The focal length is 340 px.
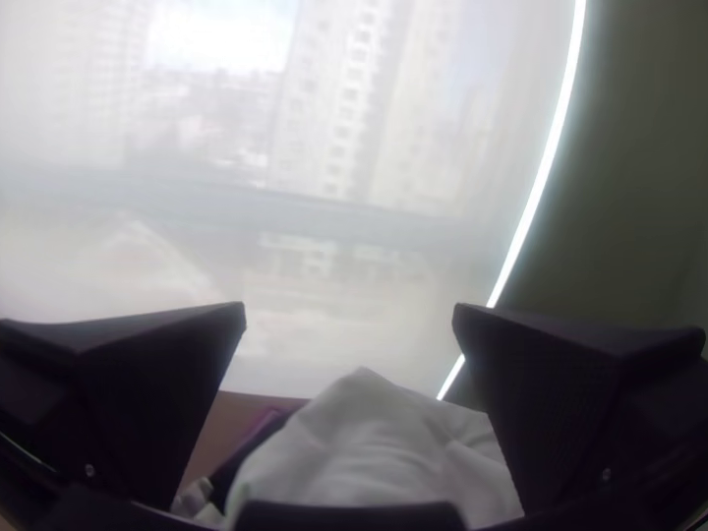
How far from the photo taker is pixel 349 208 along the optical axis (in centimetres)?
53.3

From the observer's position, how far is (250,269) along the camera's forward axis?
1.882 ft

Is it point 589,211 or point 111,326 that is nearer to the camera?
point 111,326

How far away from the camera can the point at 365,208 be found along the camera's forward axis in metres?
0.535

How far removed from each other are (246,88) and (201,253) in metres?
0.290

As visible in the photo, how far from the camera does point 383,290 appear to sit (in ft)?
2.037

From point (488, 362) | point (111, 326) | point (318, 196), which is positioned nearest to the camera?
point (111, 326)

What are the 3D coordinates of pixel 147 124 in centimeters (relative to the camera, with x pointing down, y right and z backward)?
(-21.2, -32.6, -42.6)

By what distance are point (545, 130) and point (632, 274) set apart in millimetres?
293

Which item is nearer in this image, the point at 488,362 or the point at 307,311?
the point at 488,362

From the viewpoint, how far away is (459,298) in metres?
0.655

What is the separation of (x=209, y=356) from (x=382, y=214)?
18.85 inches

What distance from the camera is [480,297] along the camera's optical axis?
0.663m

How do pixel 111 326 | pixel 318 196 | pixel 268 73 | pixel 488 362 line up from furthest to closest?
pixel 318 196 → pixel 268 73 → pixel 488 362 → pixel 111 326

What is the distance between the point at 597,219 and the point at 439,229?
11.03 inches

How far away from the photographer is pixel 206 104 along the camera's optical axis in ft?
1.392

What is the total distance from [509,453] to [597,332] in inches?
1.63

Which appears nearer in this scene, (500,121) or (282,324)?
(500,121)

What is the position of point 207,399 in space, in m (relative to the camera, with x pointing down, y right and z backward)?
(0.038, -0.040, -0.083)

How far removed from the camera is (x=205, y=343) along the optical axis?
3.20 inches

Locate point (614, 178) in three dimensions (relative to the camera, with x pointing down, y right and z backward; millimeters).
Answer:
(-124, 415, -407)

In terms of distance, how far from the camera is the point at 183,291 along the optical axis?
580mm

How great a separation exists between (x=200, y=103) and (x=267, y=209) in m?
0.201
